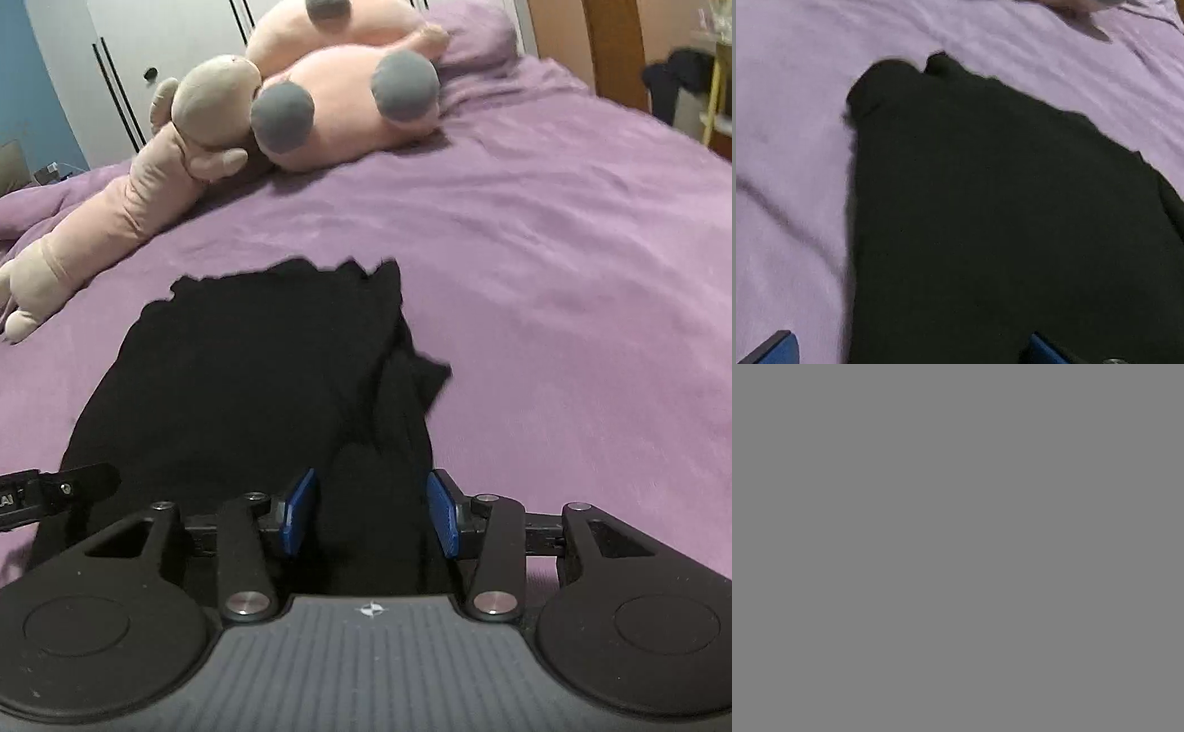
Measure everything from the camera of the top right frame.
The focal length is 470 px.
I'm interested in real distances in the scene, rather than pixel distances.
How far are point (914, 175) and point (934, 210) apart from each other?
21mm

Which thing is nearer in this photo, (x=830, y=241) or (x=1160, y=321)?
(x=1160, y=321)

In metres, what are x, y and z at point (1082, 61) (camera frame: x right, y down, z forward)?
(0.133, -0.130, 0.481)

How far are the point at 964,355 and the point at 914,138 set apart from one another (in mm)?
113

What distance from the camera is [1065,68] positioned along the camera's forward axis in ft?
1.438

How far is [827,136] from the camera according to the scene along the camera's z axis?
9.85 inches

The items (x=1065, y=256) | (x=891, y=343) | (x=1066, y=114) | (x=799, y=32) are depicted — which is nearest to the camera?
(x=891, y=343)

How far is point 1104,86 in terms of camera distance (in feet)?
1.448

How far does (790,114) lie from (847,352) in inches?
6.01

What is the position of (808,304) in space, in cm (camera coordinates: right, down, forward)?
(-5.7, 4.6, 16.8)

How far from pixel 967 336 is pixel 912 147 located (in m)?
0.099

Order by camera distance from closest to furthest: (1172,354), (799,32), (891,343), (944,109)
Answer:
1. (891,343)
2. (1172,354)
3. (944,109)
4. (799,32)

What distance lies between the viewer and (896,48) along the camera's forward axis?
1.179 feet

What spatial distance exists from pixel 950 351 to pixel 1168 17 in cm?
104.5

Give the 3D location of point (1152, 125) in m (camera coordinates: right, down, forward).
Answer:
(0.181, -0.055, 0.411)

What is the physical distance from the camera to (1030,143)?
0.247 m

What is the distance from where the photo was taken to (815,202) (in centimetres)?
20.9

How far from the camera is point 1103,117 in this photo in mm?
387

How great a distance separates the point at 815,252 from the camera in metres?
0.188

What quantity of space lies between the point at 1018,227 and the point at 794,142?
12.6 cm

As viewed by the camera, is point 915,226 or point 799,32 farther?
point 799,32

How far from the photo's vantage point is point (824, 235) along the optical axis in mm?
195

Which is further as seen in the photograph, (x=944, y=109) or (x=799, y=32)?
(x=799, y=32)
